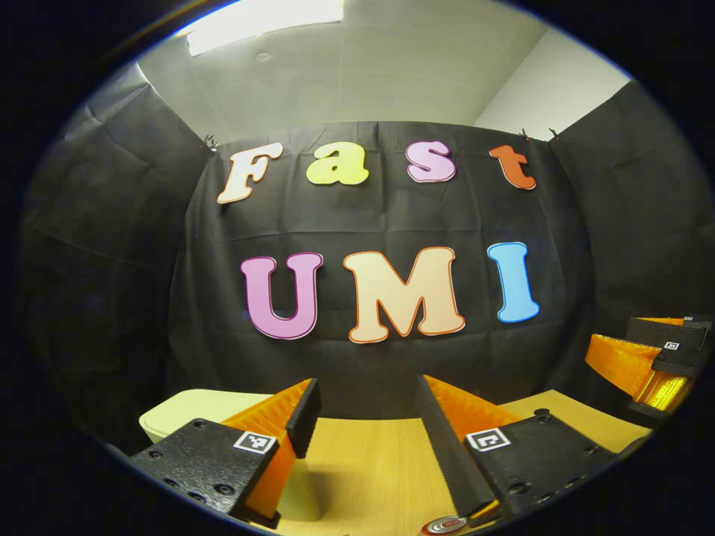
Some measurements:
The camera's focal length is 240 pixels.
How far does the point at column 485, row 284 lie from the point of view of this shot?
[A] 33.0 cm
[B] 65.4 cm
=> [B] 65.4 cm
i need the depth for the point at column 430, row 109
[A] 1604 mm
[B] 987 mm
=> [A] 1604 mm
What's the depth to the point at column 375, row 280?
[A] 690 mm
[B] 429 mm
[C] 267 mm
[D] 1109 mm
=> [A] 690 mm
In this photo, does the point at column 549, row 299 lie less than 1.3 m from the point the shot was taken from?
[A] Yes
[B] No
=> [A] Yes
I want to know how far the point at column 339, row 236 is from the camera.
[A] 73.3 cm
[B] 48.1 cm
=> [A] 73.3 cm
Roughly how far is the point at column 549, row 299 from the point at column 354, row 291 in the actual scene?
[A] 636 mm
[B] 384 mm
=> [A] 636 mm
